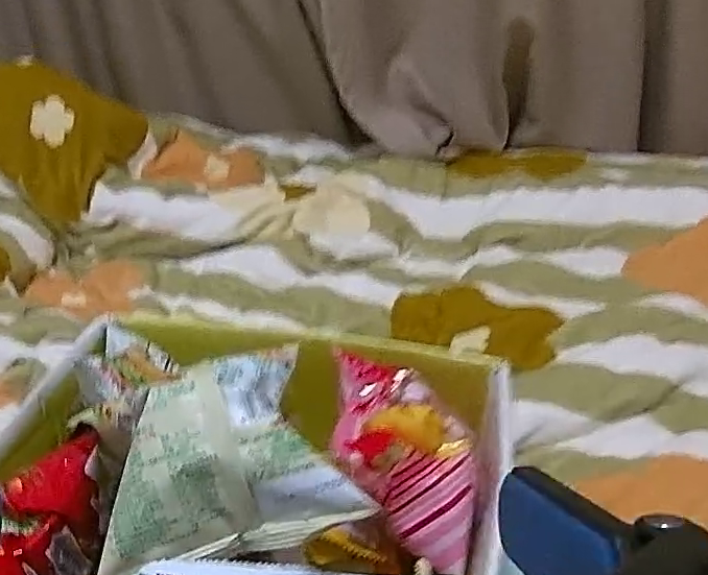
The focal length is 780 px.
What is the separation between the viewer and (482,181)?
4.158ft

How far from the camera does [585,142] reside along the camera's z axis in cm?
143.6

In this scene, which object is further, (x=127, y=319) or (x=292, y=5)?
(x=292, y=5)

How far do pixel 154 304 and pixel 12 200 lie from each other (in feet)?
1.194

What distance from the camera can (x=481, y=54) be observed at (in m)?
1.353

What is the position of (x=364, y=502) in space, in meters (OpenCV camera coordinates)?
(0.006, 0.084, 0.298)

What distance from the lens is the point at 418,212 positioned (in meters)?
1.208

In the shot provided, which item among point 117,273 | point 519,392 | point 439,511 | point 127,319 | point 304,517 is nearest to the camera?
point 304,517

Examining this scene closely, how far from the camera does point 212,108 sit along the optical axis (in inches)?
62.96

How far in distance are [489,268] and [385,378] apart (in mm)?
699

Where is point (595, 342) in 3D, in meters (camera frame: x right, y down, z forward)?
(0.288, 0.064, 0.893)

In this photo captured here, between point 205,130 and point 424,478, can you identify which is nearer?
point 424,478

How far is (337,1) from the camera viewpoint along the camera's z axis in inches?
50.48

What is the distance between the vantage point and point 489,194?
1214 millimetres

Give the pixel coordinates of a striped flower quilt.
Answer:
(700,316)

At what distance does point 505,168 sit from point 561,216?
19.5cm

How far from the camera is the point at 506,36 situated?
129.7 centimetres

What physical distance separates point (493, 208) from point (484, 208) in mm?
15
